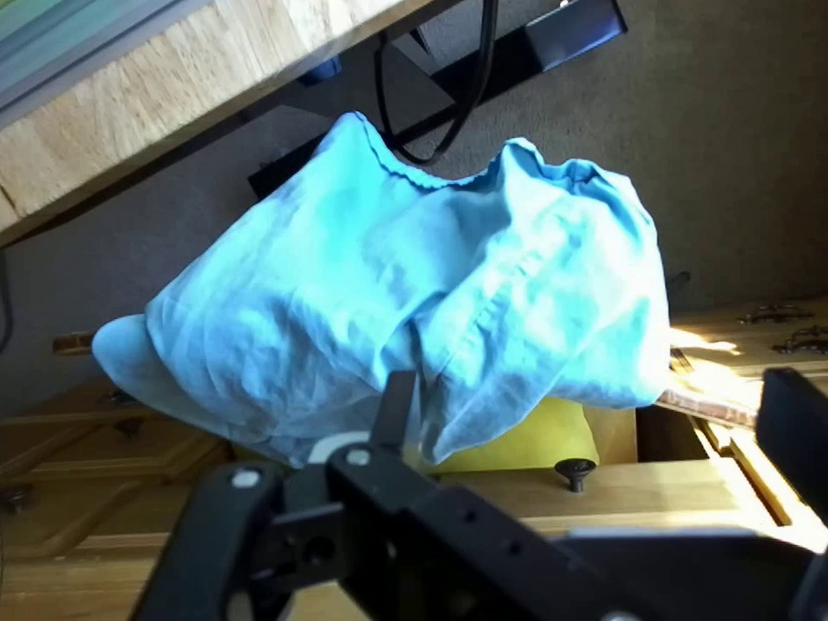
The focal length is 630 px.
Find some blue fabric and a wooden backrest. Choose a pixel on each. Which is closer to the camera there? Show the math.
Blue fabric: at (436, 303), depth ~ 33.1 cm
Wooden backrest: at (711, 406), depth ~ 60.1 cm
Compare the depths: 33.1 < 60.1
Closer: blue fabric
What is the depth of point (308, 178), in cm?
40.4
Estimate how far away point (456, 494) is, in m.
0.10
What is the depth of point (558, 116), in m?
1.15
